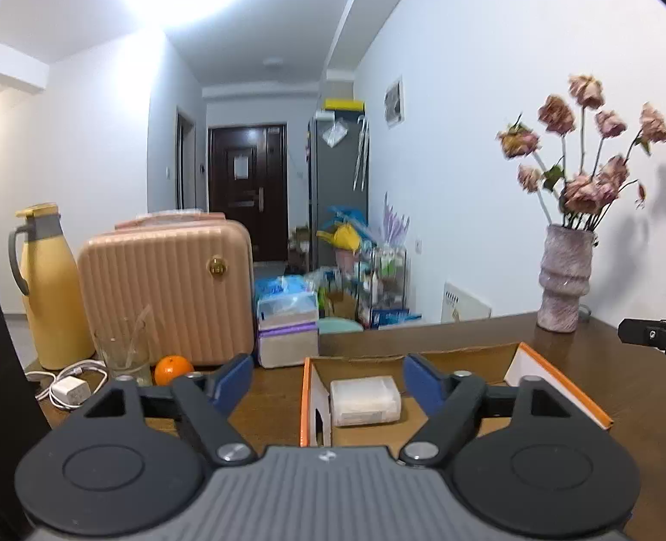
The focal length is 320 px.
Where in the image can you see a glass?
(125, 350)

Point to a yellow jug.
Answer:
(48, 290)

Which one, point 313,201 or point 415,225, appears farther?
point 313,201

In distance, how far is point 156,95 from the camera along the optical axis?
7.503 feet

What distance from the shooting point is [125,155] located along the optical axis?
2.19 meters

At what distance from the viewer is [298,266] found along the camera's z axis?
4.26 meters

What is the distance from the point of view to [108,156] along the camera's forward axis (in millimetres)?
2153

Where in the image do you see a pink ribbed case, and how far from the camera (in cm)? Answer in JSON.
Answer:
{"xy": [168, 294], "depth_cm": 44.9}

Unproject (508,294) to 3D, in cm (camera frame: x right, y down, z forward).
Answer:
(69.7, 9.1, 113.6)

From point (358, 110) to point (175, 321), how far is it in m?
3.12

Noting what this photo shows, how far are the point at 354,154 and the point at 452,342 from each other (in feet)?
8.92

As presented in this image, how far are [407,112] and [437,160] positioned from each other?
583 mm

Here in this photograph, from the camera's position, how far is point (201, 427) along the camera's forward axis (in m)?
0.07

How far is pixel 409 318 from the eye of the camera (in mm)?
1959

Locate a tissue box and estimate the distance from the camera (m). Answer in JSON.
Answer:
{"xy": [288, 333], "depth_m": 0.514}

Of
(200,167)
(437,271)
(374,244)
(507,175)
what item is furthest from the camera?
(200,167)

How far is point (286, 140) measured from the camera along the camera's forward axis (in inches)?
177.34

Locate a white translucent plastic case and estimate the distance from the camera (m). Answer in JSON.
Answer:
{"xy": [365, 400], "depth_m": 0.374}

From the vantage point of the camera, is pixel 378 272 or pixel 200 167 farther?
pixel 200 167

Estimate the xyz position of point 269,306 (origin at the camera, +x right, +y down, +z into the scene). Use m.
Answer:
(-0.102, 0.058, 0.510)

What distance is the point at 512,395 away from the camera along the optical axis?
0.09 metres

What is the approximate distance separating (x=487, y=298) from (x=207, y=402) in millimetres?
1392
